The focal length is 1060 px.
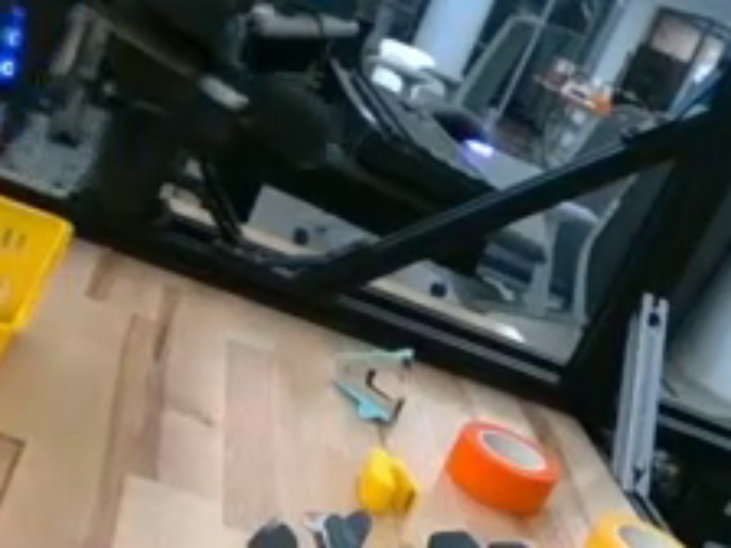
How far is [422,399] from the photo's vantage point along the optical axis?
2.363 feet

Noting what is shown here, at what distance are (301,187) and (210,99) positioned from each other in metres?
0.641

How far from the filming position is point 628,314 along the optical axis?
83.0 centimetres

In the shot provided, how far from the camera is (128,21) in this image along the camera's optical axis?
449mm

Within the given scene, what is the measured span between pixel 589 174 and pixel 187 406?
39.2 centimetres

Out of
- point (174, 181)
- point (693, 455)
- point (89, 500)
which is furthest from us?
point (693, 455)

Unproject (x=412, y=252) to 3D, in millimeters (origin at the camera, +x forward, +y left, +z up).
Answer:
(821, -36, 15)

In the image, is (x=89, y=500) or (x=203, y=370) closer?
(x=89, y=500)

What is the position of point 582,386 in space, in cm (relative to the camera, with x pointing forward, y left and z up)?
(84.4, -17.4, -9.1)

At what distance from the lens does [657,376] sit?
80.2cm

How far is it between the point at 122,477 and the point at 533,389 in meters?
0.448

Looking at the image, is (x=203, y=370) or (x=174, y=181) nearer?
(x=203, y=370)

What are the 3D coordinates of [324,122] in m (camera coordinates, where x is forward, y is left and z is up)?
(0.472, 0.018, 0.065)

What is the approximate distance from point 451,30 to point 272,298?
10.234 ft

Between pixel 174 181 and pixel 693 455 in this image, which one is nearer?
pixel 174 181

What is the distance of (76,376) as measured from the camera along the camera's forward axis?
529mm

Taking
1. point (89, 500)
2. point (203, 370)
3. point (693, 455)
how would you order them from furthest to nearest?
point (693, 455)
point (203, 370)
point (89, 500)

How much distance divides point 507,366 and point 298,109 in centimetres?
41.0

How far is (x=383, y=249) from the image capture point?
2.670 ft

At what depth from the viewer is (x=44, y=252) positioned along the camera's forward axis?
545 mm

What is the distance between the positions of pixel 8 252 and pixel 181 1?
0.189m

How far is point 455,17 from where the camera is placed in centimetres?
374.6

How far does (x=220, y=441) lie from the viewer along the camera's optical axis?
1.736ft
